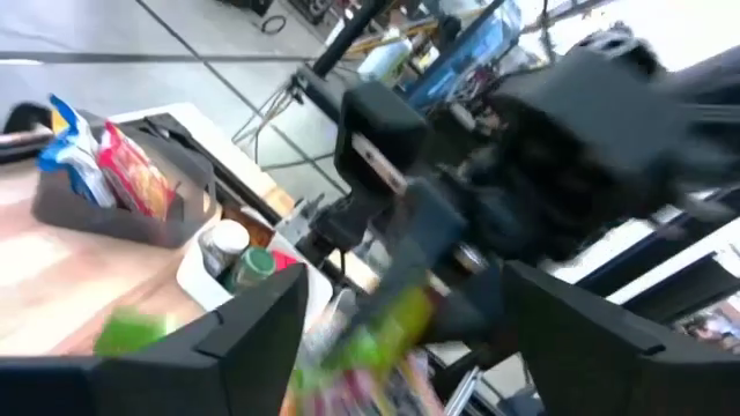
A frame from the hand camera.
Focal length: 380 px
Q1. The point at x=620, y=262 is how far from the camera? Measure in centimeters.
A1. Approximately 56.9 centimeters

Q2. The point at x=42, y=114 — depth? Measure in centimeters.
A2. Approximately 50.1 centimeters

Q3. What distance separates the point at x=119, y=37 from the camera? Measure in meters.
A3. Approximately 2.328 meters

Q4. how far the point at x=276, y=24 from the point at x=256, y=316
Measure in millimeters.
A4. Approximately 5324 millimeters

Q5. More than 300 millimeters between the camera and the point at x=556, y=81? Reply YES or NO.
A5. NO

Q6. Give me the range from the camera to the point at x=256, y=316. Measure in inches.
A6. Approximately 2.9 inches

